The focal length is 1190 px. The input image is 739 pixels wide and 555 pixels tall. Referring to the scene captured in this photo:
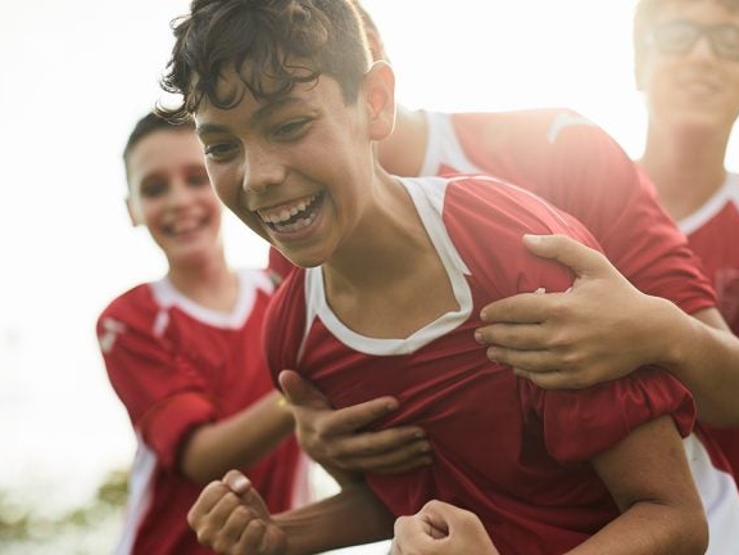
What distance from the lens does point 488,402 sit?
8.13 ft

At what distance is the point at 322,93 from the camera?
2380 millimetres

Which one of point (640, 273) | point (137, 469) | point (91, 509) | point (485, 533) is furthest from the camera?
point (91, 509)

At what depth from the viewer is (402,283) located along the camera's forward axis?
2.54 metres

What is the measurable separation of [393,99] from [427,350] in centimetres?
56

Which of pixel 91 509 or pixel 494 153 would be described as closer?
pixel 494 153

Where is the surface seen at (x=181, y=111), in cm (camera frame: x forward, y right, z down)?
(258, -41, -36)

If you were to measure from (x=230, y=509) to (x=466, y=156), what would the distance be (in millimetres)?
1133

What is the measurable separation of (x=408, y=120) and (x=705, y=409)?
1.14 m

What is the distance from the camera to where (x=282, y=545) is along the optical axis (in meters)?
2.82

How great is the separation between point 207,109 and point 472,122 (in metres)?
1.09

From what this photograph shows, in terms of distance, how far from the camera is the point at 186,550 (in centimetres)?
444

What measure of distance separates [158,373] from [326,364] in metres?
1.88

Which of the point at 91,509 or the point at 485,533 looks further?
the point at 91,509

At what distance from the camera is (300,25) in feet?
7.83

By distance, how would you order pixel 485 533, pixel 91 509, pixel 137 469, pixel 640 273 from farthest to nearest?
pixel 91 509, pixel 137 469, pixel 640 273, pixel 485 533

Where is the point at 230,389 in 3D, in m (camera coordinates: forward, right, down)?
(4.54, -0.53, 0.43)

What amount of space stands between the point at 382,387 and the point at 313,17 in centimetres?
81

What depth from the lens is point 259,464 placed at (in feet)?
14.8

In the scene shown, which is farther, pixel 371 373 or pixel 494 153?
pixel 494 153

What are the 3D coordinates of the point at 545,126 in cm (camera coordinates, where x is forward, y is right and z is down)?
(305, 46, -39)

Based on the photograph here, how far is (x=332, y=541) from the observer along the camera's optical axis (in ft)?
9.53

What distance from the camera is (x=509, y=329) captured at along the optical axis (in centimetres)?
234
